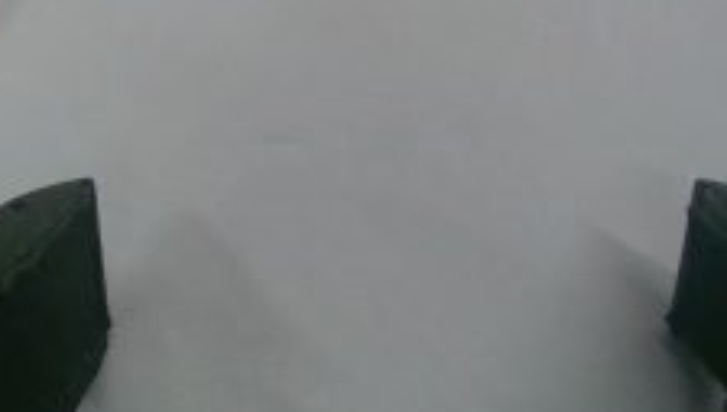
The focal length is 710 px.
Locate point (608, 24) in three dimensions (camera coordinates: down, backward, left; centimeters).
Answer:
(-3.3, -13.0, -4.5)

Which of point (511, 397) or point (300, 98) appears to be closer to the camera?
point (511, 397)

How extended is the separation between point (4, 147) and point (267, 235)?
46mm

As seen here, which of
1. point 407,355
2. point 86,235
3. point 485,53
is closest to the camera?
point 86,235

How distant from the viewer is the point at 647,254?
11.0cm

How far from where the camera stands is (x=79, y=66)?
0.120m

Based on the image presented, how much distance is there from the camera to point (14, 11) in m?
0.125

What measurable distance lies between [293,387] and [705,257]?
5.5 cm

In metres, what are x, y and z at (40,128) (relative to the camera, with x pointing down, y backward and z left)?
(-0.013, -0.114, 0.054)

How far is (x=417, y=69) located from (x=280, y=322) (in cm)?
5.1

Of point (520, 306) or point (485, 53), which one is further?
point (485, 53)

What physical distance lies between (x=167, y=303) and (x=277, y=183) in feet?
0.083

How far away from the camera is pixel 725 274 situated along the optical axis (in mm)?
82

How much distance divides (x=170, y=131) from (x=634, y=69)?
8.1cm

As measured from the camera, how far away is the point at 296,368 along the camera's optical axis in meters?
0.099

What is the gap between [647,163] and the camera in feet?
0.386

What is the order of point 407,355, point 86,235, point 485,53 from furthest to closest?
point 485,53
point 407,355
point 86,235

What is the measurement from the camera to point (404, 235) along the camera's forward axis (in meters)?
0.110

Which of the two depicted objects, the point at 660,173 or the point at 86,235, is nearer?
the point at 86,235

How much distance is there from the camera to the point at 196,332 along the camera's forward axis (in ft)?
0.329

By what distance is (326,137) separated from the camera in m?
0.117

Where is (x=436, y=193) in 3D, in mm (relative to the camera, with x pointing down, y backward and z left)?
(-2, -113, -11)

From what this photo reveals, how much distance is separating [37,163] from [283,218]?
41 millimetres
